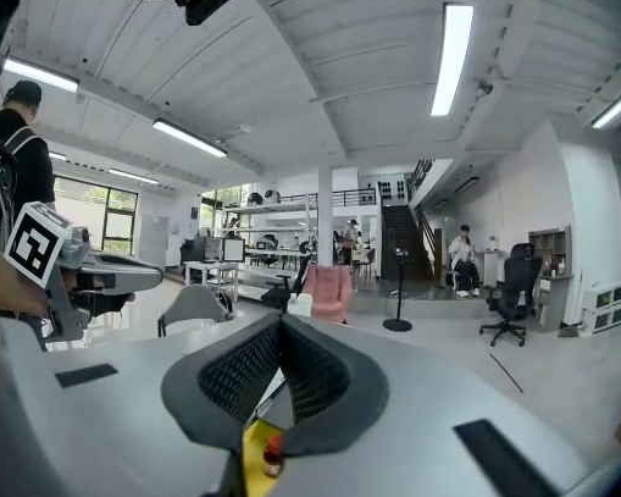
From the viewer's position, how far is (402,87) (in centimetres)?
156.3

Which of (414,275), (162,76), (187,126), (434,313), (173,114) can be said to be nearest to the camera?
(162,76)

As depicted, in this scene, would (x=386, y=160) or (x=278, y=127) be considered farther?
(x=386, y=160)

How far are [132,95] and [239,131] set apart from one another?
1645 millimetres

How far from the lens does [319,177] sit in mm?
3366

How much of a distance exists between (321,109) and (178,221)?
575.9cm

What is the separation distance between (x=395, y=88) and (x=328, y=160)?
6.002ft

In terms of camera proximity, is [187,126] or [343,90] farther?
[187,126]

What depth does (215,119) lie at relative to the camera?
2039 mm

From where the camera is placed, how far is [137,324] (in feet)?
6.109

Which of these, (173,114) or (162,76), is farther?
(173,114)

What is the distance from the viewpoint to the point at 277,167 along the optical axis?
376.4cm

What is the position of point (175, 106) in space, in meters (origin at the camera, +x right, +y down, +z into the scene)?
(-1.738, -1.854, 1.609)

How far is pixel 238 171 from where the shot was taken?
4052mm

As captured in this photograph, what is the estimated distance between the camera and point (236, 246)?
3.285 metres

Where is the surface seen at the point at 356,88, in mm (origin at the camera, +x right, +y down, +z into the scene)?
(591, -1763, 1646)

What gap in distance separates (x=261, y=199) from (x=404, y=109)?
3073mm

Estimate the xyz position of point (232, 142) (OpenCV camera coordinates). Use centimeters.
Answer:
(-134.1, -186.8, 274.0)

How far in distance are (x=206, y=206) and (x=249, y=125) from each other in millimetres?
3921

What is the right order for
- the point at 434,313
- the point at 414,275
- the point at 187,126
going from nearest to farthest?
1. the point at 187,126
2. the point at 434,313
3. the point at 414,275

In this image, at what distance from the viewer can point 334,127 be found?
7.373 feet

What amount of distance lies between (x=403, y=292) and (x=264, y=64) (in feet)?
13.381

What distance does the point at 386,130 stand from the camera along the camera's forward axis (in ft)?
8.049
